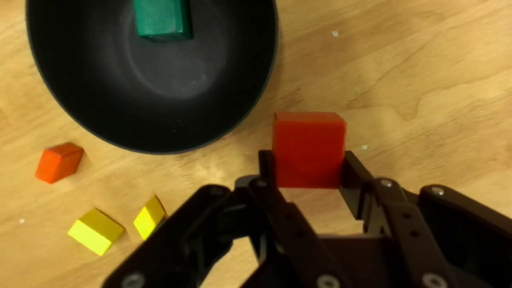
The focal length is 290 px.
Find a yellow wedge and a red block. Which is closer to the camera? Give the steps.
Yellow wedge: pixel (149, 217), depth ≈ 26.4 cm
Red block: pixel (309, 149), depth ≈ 14.9 cm
Compare the depths: 14.9 < 26.4
Closer to the camera: red block
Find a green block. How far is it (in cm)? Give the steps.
Location: (160, 17)
Edges: (135, 20), (190, 20)
Apparent size = 190 - 135 = 55 px
Actual size ≈ 4.2 cm
Depth = focal length · actual size / apparent size = 290 · 4.2 / 55 = 22.1 cm
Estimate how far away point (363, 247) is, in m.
0.091
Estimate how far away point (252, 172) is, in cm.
28.5
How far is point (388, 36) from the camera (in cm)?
25.9
